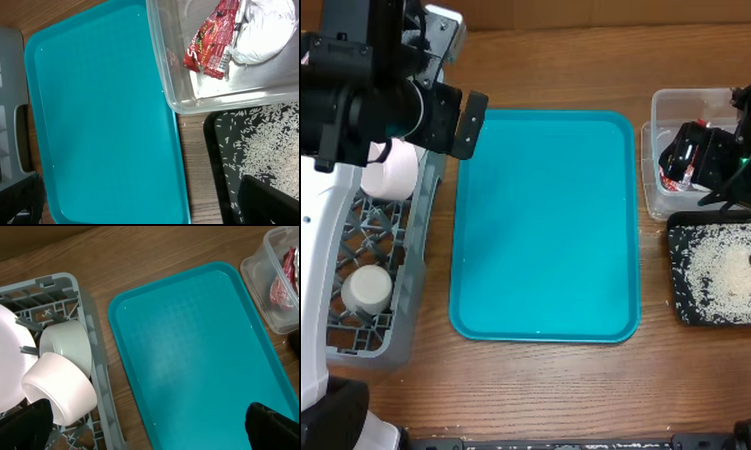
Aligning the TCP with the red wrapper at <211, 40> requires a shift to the right.
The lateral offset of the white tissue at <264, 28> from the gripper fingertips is 5.4 inches to the right.
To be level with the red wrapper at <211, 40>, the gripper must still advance 8.2 inches.
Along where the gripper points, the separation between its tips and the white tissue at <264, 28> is 6.7 inches.
